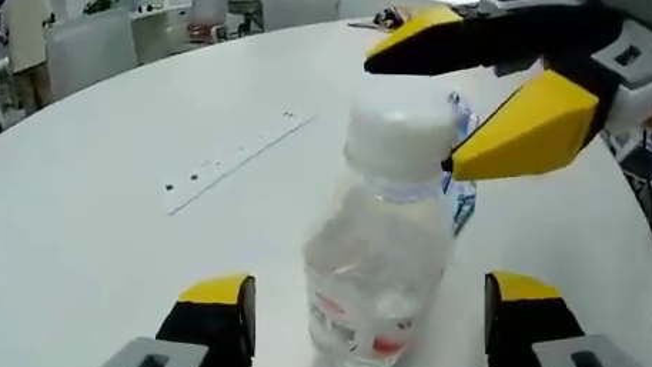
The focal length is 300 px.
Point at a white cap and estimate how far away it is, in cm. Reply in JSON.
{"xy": [400, 140], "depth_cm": 7.5}
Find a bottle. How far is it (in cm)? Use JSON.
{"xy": [378, 252], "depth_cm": 9.0}
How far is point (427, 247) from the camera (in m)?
0.091
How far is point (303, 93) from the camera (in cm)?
55.4
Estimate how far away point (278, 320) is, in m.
0.182
